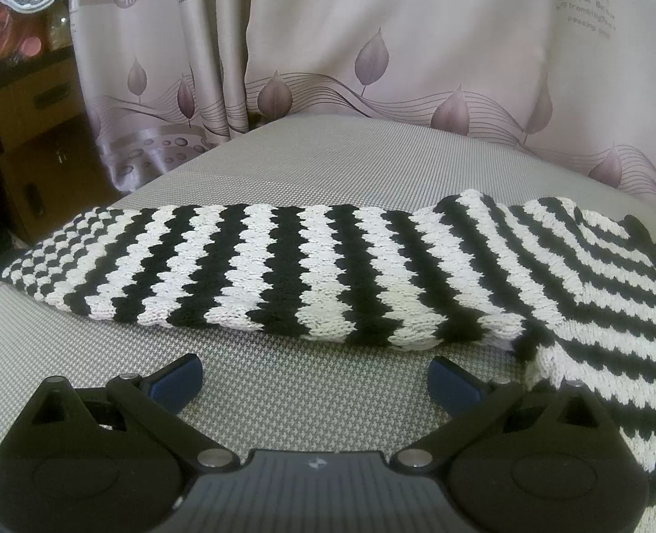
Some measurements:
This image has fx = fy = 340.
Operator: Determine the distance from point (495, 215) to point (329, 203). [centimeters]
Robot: 13.4 cm
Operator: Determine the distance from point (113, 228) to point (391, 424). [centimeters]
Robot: 24.0 cm
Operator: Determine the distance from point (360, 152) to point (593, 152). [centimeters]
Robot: 34.0 cm
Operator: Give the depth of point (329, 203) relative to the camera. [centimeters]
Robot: 27.9 cm
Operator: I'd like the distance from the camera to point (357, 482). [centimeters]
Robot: 5.3 cm
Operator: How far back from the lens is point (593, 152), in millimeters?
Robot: 354 mm
